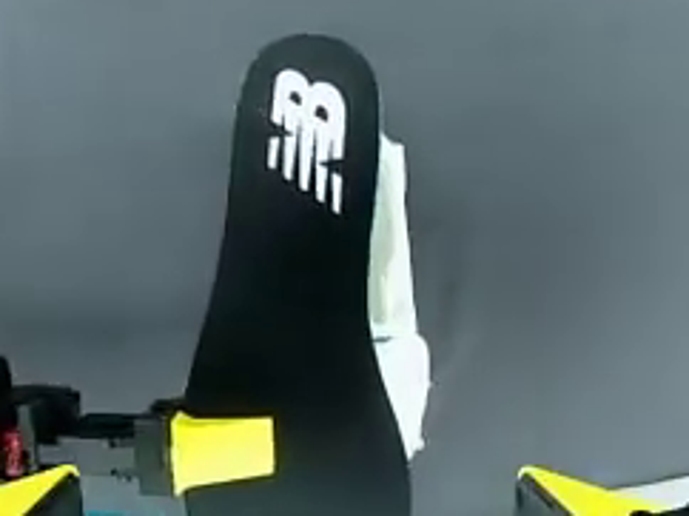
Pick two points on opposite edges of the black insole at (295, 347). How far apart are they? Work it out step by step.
Real size ~ 6.7 cm
Edges: (196, 350), (372, 345)
Apparent size = sqrt((372 - 196)**2 + (350 - 345)**2) = 176 px
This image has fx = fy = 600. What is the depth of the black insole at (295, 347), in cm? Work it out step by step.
Distance from the camera = focal length * real size / apparent size = 600 * 6.7 / 176 = 22.8 cm
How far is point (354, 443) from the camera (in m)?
0.219
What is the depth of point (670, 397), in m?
0.471
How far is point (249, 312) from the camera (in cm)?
22.6
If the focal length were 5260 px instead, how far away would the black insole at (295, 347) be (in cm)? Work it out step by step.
Distance from the camera = focal length * real size / apparent size = 5260 * 6.7 / 176 = 200.2 cm
